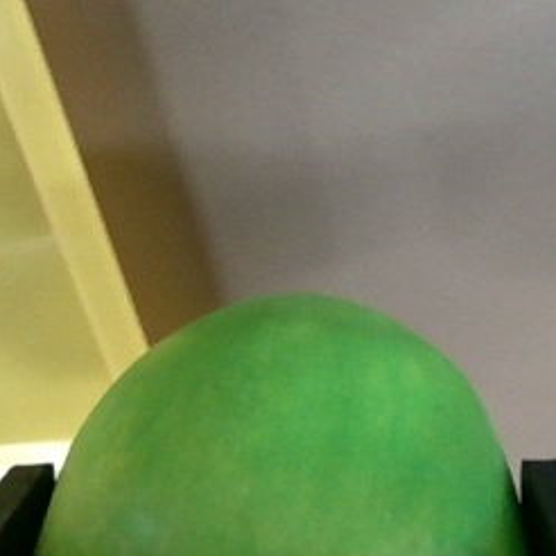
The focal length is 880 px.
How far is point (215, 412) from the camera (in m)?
0.124
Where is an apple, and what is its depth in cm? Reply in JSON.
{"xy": [283, 525], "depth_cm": 11.3}
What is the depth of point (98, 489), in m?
0.124
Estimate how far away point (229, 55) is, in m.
0.247
